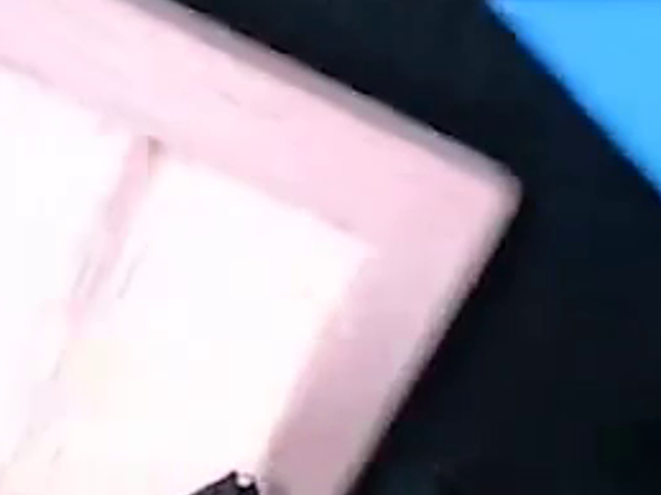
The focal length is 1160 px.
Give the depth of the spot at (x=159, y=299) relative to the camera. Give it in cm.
12.5 cm
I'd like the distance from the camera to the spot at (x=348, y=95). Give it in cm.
11.4 cm
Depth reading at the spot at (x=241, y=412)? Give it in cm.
12.9 cm
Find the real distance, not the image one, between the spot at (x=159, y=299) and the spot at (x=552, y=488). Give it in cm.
5.0 cm
